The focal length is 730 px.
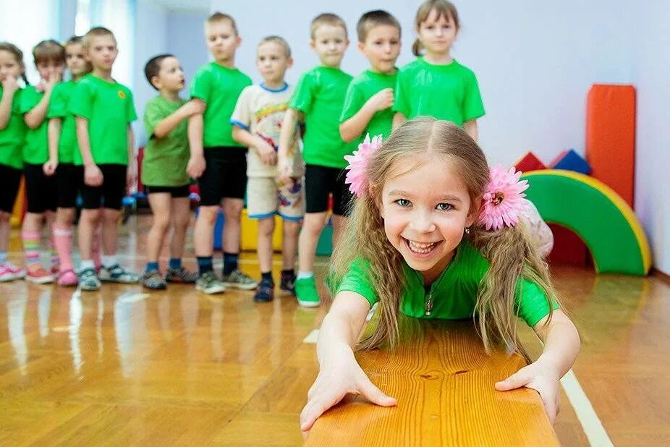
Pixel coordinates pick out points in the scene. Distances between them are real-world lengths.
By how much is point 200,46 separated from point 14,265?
8716mm

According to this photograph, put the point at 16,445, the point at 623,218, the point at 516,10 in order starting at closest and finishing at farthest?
the point at 16,445 < the point at 623,218 < the point at 516,10

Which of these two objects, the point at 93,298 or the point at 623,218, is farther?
the point at 623,218

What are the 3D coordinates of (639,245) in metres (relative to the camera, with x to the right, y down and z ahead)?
(1.76, 0.13, 4.21)

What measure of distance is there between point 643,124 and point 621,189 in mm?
456

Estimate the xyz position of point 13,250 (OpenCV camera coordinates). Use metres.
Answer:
(-2.15, 0.18, 4.88)

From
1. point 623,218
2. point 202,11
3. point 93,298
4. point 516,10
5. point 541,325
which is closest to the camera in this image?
point 541,325

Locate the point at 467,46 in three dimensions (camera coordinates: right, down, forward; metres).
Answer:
(0.96, -1.28, 5.30)

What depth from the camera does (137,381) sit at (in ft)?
6.45

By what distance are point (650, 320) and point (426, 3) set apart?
1505mm

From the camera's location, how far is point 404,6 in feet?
17.5

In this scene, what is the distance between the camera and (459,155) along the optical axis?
1.20 m

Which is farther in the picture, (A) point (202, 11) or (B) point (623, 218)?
(A) point (202, 11)

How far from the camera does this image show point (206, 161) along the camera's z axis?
3580 mm

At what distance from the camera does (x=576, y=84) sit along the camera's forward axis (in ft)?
17.1

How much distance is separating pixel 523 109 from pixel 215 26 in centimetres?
265

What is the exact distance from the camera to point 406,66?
2834 millimetres

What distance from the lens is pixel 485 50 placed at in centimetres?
529

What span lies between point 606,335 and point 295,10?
370 centimetres

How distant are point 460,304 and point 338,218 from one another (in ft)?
6.00

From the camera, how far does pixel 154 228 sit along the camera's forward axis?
12.2ft

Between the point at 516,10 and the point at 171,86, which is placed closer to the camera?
the point at 171,86

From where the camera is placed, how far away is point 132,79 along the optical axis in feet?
34.2
